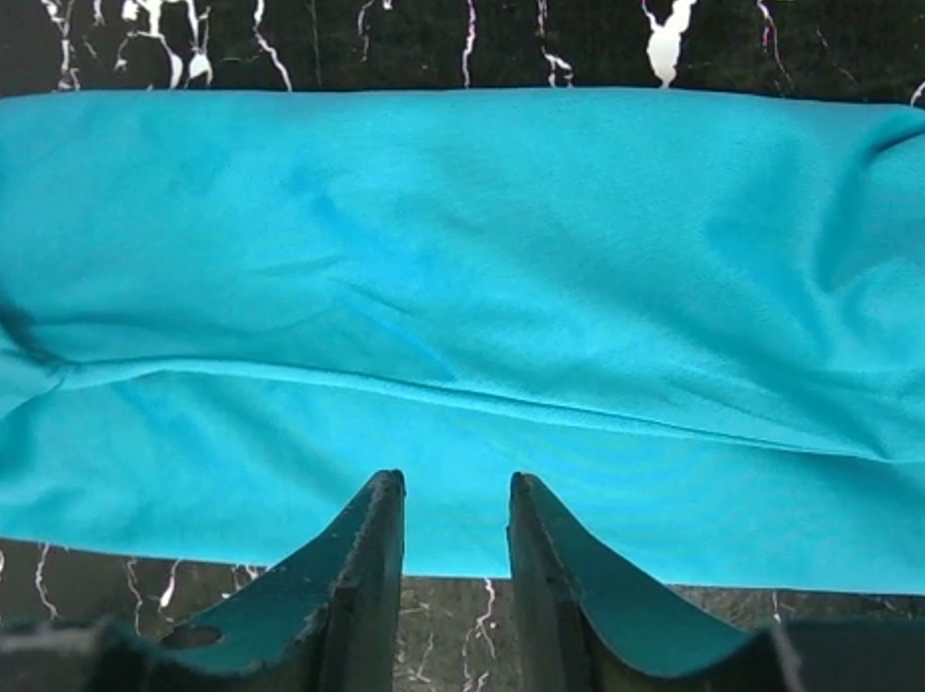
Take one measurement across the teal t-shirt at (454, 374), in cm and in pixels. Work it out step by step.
Actual span: about 19.1 cm
Endpoints: (454, 93), (454, 575)
Span in pixels = 575 - 93 = 482 px
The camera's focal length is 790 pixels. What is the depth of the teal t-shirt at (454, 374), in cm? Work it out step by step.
Depth = focal length * actual span / span in pixels = 790 * 19.1 / 482 = 31.3 cm
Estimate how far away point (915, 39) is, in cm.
24.8
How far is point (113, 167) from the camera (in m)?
0.309
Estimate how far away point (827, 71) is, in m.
0.256
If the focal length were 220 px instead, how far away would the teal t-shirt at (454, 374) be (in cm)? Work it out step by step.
Depth = focal length * actual span / span in pixels = 220 * 19.1 / 482 = 8.7 cm
